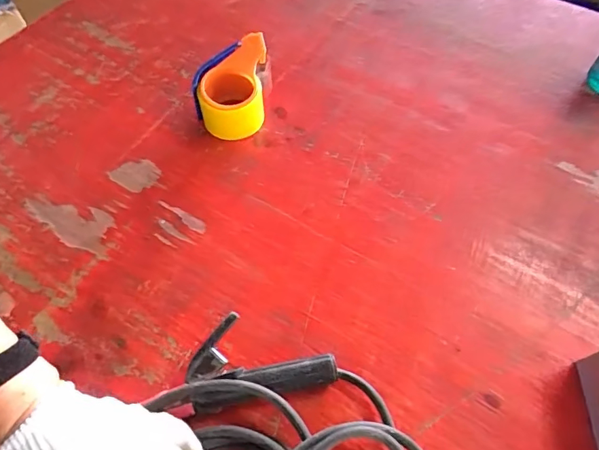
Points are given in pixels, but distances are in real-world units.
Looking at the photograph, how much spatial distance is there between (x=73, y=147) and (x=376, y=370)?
0.545m

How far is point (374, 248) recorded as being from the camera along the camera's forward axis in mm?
585

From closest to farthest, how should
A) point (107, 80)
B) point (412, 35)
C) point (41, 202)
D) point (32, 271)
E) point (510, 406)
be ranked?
point (510, 406)
point (32, 271)
point (41, 202)
point (107, 80)
point (412, 35)

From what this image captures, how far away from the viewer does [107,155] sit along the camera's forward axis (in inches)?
26.50

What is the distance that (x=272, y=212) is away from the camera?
0.614 meters

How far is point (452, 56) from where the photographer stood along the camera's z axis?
793mm

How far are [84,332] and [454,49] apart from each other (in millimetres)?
748

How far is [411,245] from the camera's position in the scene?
584mm

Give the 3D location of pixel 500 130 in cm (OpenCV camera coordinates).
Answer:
(31.0, -14.6, 69.0)

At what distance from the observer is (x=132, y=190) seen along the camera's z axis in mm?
629

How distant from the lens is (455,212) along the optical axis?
0.605 meters

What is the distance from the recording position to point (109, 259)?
1.877 feet

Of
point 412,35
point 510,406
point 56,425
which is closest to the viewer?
point 56,425

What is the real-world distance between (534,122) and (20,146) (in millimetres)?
789

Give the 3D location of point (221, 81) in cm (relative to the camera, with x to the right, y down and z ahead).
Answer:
(-11.5, -21.0, 65.8)

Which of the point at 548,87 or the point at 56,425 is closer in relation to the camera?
the point at 56,425

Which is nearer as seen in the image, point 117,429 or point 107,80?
point 117,429

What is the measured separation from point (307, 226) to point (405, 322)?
178mm

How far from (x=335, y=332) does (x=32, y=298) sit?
0.369 metres

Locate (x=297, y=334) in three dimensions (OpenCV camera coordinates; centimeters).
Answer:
(-0.3, 12.8, 52.4)

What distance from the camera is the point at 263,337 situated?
1.714 ft

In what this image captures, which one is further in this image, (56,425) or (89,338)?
(89,338)

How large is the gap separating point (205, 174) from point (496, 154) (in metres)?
0.431
